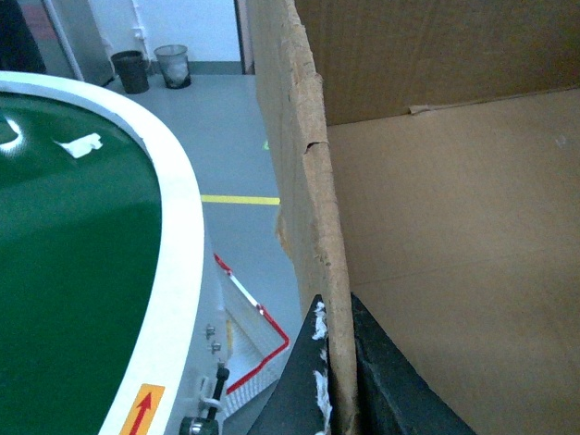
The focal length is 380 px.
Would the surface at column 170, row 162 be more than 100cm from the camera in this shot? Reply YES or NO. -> NO
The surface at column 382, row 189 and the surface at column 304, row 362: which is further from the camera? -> It's the surface at column 382, row 189.
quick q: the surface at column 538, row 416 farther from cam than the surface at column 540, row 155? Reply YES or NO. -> NO
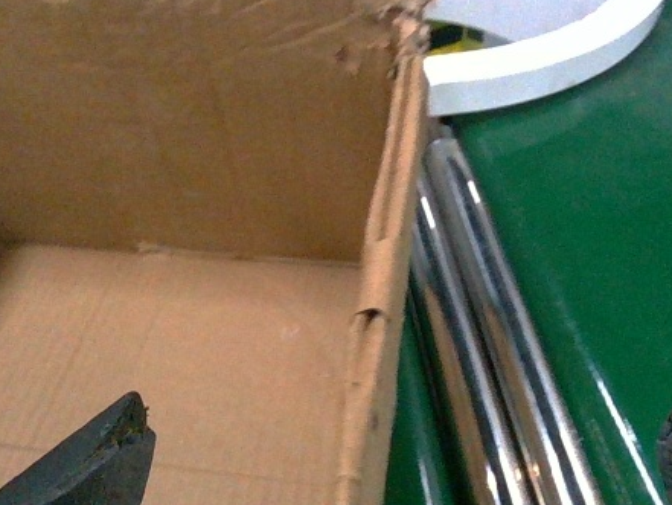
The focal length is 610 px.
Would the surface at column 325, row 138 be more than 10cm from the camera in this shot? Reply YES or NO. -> YES
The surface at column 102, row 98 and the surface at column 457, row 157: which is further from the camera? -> It's the surface at column 457, row 157.
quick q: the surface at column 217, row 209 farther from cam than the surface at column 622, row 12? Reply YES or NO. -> NO
